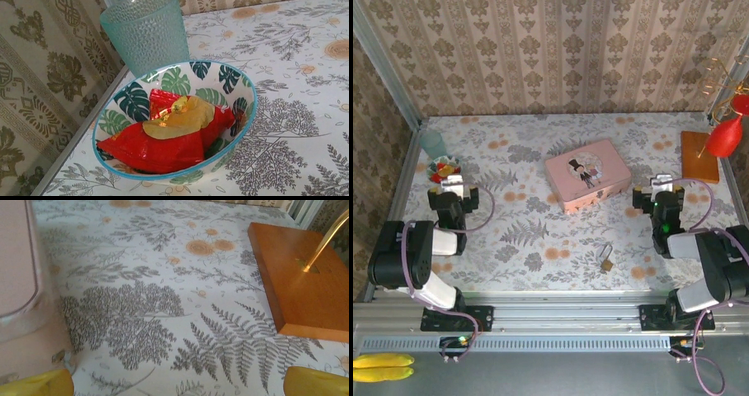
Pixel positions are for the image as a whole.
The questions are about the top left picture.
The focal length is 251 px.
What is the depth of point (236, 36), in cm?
35.4
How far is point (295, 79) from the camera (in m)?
0.26
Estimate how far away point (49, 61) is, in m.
0.33
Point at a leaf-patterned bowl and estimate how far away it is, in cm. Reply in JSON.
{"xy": [245, 119], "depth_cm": 16.9}
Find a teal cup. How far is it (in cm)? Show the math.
Position in the image: (147, 29)
Edge pixels: (112, 44), (182, 20)
Span in pixels = sqrt((182 - 112)**2 + (44 - 20)**2) = 74 px
Physical span ~ 6.9 cm
Depth = focal length * physical span / span in pixels = 251 * 6.9 / 74 = 23.4 cm
